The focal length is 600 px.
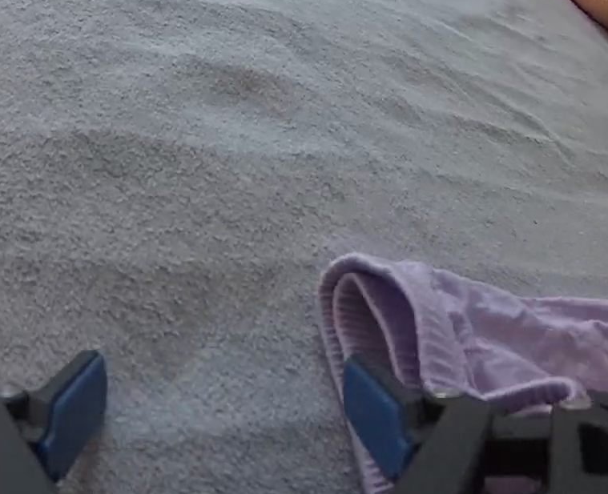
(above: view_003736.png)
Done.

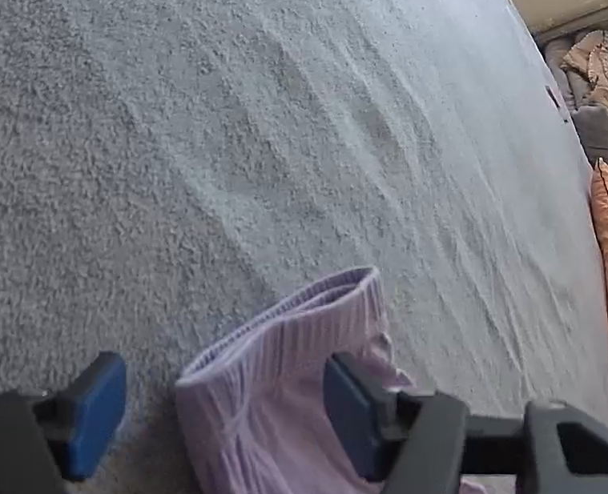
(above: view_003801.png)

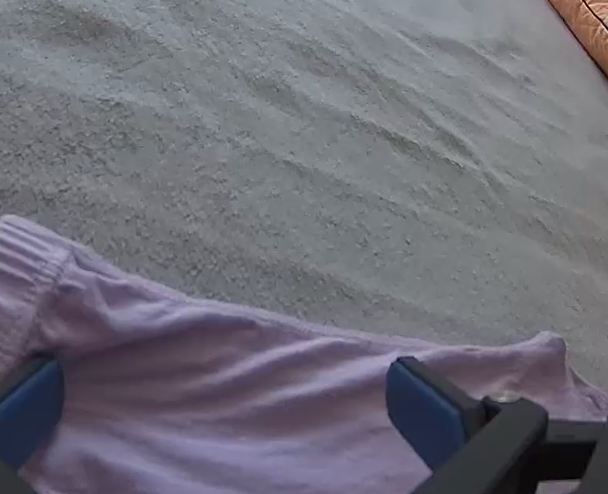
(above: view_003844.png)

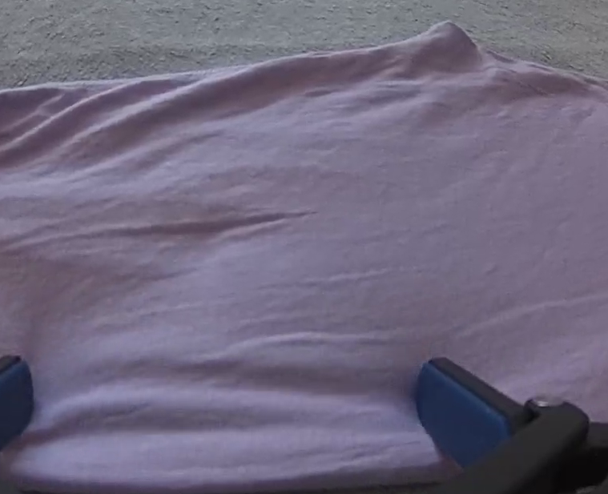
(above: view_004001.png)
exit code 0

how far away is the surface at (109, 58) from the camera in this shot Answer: 228 mm.
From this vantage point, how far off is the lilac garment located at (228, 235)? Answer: 175 mm.
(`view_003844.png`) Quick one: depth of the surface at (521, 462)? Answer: 85 mm.
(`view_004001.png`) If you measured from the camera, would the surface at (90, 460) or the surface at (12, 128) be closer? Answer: The surface at (90, 460).
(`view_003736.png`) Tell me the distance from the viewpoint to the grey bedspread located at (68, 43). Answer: 246 mm.
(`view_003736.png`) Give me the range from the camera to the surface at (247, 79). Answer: 286 mm.
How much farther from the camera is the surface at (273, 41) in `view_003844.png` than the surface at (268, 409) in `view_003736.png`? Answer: 154 mm.
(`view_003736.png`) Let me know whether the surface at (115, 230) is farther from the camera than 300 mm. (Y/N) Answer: N.
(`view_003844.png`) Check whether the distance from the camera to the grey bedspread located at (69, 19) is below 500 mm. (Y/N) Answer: Y.
